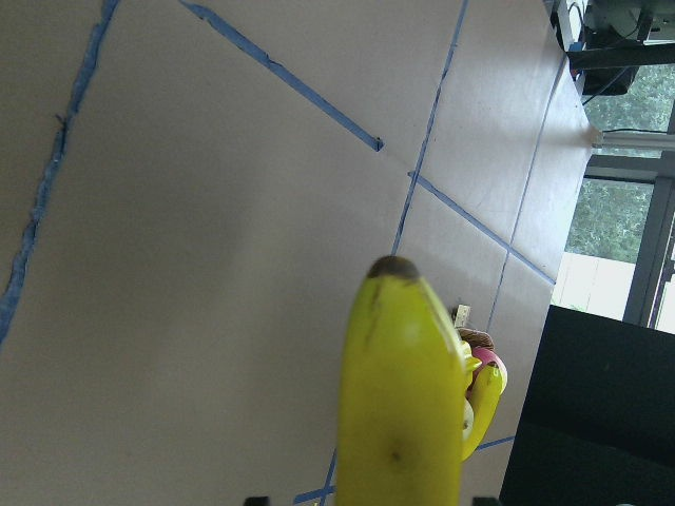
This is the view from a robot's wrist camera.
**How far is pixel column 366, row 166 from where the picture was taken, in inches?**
20.7 inches or so.

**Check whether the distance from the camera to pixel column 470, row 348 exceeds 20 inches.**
Yes.

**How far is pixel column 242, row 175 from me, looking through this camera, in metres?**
Approximately 0.395 metres.

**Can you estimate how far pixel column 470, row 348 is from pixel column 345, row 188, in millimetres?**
My estimate is 418 millimetres.

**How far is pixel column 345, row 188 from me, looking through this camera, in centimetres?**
Pixel column 345, row 188 sits about 50.4 centimetres away.

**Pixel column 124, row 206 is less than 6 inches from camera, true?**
No.

